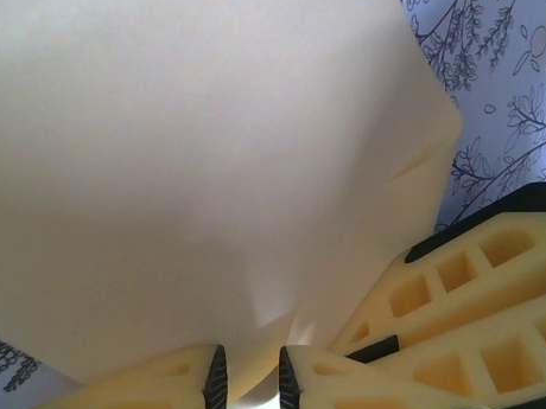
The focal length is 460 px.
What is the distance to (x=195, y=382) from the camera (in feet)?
0.241

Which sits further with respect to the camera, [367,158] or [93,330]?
[367,158]

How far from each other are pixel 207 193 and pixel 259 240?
0.052 feet

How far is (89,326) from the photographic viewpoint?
76 mm

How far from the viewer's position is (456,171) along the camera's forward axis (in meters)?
0.129

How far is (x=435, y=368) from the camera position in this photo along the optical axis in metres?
0.090

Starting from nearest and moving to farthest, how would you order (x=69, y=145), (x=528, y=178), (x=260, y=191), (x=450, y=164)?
(x=69, y=145)
(x=260, y=191)
(x=450, y=164)
(x=528, y=178)

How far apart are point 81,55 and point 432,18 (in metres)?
0.081

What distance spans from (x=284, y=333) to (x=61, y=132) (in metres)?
0.063

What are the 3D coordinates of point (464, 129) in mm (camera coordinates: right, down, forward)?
(51, -20, 126)

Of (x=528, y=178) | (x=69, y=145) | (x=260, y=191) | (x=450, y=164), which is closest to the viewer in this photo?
(x=69, y=145)

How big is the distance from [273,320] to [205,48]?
0.188 feet

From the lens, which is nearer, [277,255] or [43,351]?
[43,351]

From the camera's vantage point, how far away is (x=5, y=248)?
6.5 centimetres

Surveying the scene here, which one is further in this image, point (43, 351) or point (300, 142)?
point (300, 142)

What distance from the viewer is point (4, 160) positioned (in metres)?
0.062

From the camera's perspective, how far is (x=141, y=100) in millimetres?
72

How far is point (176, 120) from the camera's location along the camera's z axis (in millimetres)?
76

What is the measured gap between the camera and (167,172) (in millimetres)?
78

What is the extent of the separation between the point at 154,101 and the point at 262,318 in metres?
0.050

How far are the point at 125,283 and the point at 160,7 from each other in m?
0.045

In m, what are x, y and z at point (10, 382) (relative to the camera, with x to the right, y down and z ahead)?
(-0.041, 0.028, 0.070)

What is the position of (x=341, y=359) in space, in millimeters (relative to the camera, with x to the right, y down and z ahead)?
(12, 27, 82)
